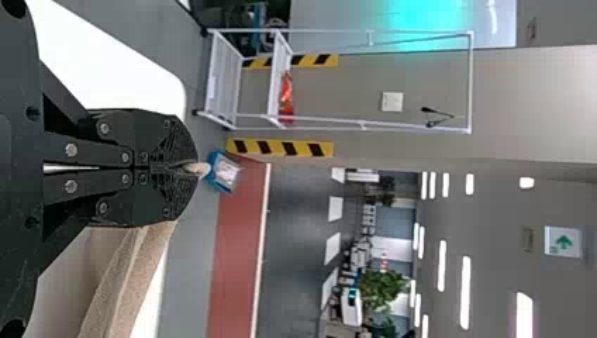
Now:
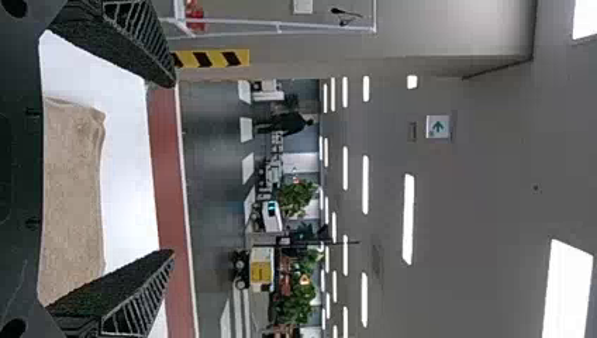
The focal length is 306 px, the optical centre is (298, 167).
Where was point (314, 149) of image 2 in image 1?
[408, 237]
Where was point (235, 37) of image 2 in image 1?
[322, 131]
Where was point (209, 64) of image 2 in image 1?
[294, 153]
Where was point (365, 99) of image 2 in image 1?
[468, 192]
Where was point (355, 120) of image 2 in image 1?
[456, 213]
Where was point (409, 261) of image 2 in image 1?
out of view
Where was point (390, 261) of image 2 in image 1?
out of view
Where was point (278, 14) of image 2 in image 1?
[366, 110]
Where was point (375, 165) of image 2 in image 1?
[478, 271]
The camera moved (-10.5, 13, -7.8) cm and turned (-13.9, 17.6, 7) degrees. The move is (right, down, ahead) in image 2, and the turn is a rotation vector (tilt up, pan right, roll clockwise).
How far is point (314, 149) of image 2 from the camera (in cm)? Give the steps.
Same point in image 1: (408, 237)
Lens distortion: small
With the camera's turn undone = (408, 237) rotated by (13.9, -17.6, -7) degrees = (311, 152)
Parallax in x = 311 − 314 = -3 px, too small to triangulate
Depth by eye ≈ 1153.4 cm
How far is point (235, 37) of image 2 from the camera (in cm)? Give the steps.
Same point in image 1: (322, 131)
Lens distortion: small
With the camera's turn undone = (322, 131) rotated by (13.9, -17.6, -7) degrees = (215, 53)
Parallax in x = 215 − 235 = -20 px
Pixels from centre = 215 − 298 = -83 px
Depth = (focal length × move right − pixels from centre × move ahead) / parallax = (306 × (-10.5) − (-83) × (-7.8)) / (-20) = (-3213 − 647.4) / (-20) = -3860.4 / (-20) = 193.0 cm
